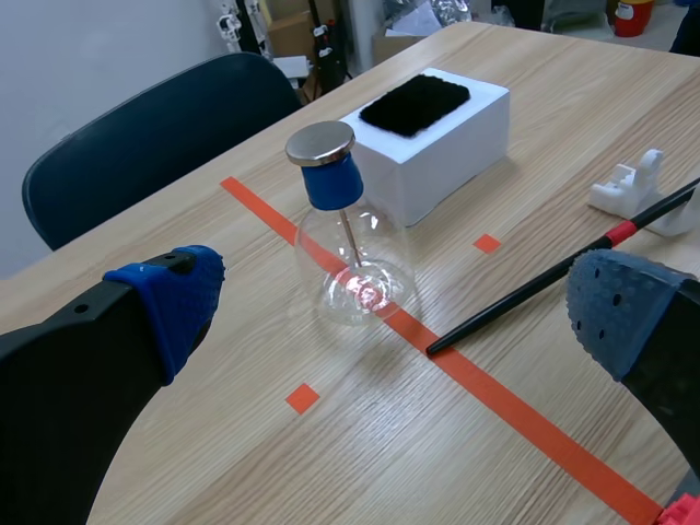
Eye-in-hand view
Input: Which one's further back, the point at (476,225) or the flask seen at (350,275)?
Output: the point at (476,225)
Input: Checking: how far is the point at (599,483) from the point at (266,208)?
Output: approximately 16.0 inches
Input: am i right that the point at (266,208) is further from camera than the point at (336,260)
Answer yes or no.
Output: yes
Input: what is distance of the point at (341,423) to the camera
Output: approximately 12.2 inches
Input: I want to know how far the point at (599,483) is from the camera.
Output: approximately 10.0 inches
Input: How do the point at (233,400) and the point at (80,348) compare, which is closer to the camera?
Output: the point at (80,348)
